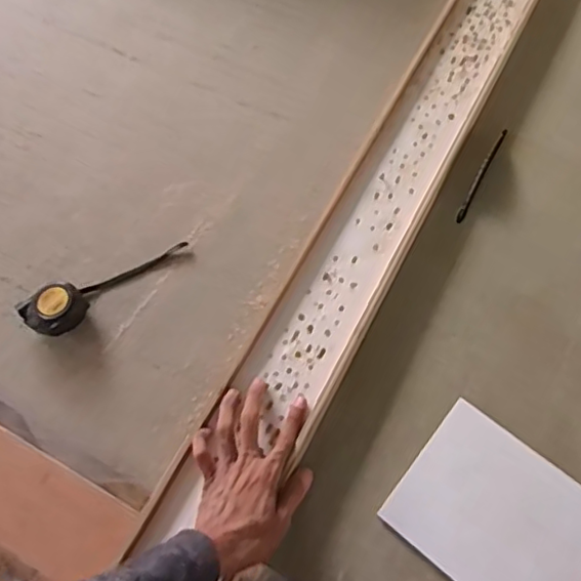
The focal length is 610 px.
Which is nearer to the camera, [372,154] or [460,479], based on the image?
[460,479]

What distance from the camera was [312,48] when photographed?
34.89 inches

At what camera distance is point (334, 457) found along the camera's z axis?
0.665 m

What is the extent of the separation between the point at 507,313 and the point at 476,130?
25.2 centimetres

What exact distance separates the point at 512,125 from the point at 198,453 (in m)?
0.562

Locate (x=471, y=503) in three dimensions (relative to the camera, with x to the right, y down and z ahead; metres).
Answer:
(0.184, 0.213, 0.625)

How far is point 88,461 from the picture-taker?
4.575ft

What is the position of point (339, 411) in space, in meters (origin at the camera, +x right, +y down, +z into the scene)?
(0.055, 0.131, 0.683)

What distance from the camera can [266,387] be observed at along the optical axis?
2.221 ft

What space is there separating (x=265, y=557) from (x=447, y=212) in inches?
17.19

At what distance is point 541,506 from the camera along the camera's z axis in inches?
24.01

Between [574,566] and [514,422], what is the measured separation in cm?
13.9

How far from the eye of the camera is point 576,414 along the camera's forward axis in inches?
25.58

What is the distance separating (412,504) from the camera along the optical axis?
24.82 inches

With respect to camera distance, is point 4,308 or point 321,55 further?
point 321,55

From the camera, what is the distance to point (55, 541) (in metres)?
0.672

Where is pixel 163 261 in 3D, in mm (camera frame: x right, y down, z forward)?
(-155, -37, 771)

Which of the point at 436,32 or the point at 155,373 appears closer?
the point at 155,373

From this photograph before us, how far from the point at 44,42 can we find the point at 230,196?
1.321 feet

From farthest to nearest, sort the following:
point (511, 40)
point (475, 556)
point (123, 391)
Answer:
point (511, 40)
point (123, 391)
point (475, 556)

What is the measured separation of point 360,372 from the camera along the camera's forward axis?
69.6 centimetres

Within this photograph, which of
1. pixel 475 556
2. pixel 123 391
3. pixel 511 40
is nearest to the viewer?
pixel 475 556

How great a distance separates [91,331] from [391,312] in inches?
13.83
